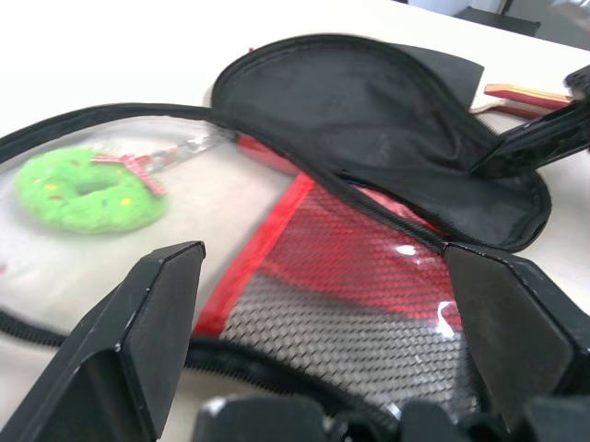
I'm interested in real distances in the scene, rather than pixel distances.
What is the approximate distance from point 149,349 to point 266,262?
106mm

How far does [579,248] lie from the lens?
22.1 centimetres

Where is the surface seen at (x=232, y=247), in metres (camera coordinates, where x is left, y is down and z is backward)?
(0.033, 0.013, -0.191)

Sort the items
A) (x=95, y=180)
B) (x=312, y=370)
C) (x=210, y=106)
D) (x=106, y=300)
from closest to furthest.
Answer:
(x=106, y=300) → (x=312, y=370) → (x=95, y=180) → (x=210, y=106)

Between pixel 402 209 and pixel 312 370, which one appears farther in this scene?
pixel 402 209

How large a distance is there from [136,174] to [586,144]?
27.1 centimetres

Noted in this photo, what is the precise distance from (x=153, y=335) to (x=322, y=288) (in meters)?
0.10

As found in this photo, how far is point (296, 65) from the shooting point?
0.33 meters

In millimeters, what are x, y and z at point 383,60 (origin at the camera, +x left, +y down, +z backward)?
(-81, -151, -333)

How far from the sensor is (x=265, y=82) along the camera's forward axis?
30.4 cm

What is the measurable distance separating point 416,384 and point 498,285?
2.92 inches

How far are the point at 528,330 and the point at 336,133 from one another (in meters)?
0.22

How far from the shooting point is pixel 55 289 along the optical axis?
156 millimetres

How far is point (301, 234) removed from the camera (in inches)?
7.40

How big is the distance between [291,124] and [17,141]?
172 mm

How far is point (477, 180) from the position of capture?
0.828 feet

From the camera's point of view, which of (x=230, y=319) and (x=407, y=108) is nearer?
(x=230, y=319)

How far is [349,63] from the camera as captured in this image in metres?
0.33

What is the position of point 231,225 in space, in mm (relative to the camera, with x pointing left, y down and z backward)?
(35, 1, -203)

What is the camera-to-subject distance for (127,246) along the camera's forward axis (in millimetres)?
175

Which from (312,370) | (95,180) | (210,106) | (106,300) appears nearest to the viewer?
(106,300)

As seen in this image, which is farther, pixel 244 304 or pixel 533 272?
pixel 244 304

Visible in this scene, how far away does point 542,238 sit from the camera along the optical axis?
224 mm
